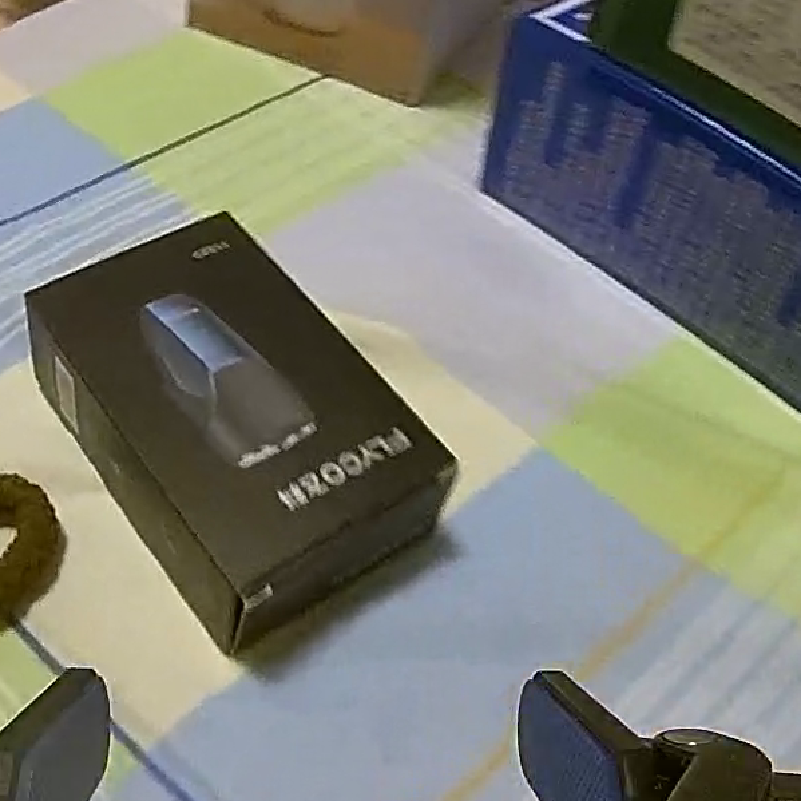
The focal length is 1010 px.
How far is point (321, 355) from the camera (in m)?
0.302
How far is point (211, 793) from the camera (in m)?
0.264
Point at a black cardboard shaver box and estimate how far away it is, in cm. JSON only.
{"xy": [238, 428], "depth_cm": 28.3}
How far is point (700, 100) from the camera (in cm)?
33.0
